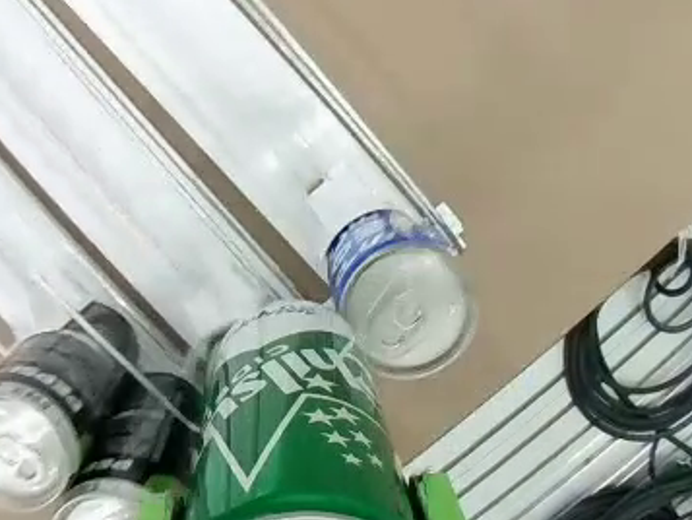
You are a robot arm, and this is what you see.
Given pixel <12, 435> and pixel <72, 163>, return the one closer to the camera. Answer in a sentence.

Looking at pixel <12, 435> and pixel <72, 163>, what sits nearer the lens is pixel <12, 435>.

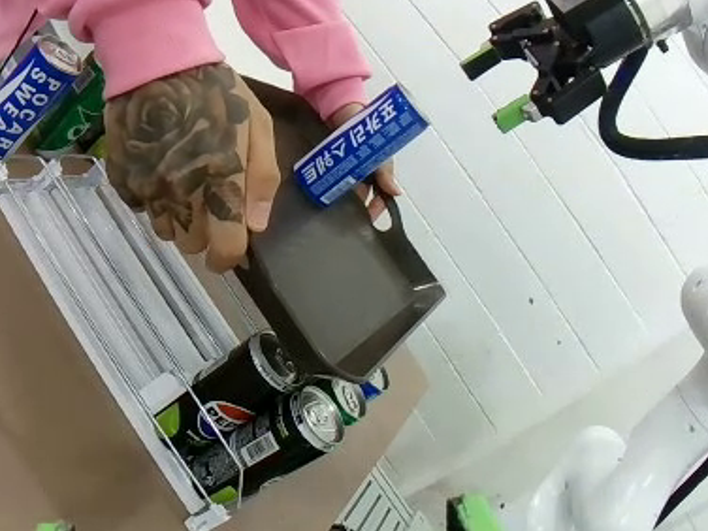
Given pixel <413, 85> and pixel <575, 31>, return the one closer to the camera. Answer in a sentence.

Looking at pixel <413, 85> and pixel <575, 31>, what sits nearer the lens is pixel <575, 31>.

